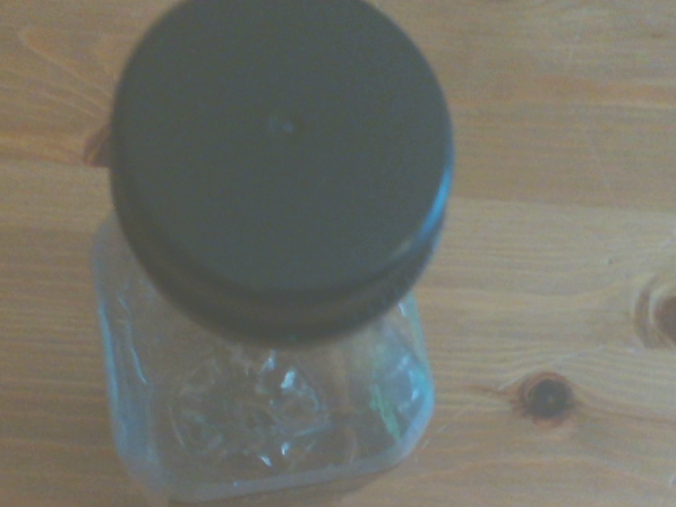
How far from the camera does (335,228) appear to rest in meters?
0.110

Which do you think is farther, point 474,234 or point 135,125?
point 474,234

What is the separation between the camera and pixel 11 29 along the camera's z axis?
32.0 cm

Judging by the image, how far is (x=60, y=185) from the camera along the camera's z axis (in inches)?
12.03

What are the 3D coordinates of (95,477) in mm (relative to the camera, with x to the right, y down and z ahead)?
(-72, 67, 280)

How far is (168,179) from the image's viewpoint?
0.109 m

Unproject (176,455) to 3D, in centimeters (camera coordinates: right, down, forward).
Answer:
(-3.2, 4.0, 18.5)

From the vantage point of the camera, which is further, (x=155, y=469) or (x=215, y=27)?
(x=155, y=469)

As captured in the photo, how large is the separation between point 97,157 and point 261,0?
0.205 meters

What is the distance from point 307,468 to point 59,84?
18.3 cm

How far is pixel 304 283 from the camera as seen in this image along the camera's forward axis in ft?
0.353

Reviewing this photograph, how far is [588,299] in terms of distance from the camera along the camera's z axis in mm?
315

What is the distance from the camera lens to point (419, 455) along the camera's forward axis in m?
0.293

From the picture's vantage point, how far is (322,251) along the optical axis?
10.9 centimetres

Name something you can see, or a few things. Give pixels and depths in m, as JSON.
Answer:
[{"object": "bottle", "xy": [275, 231], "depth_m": 0.109}]

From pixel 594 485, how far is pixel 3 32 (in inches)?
9.44

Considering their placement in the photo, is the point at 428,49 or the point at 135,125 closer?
the point at 135,125

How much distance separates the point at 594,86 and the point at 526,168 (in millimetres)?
41
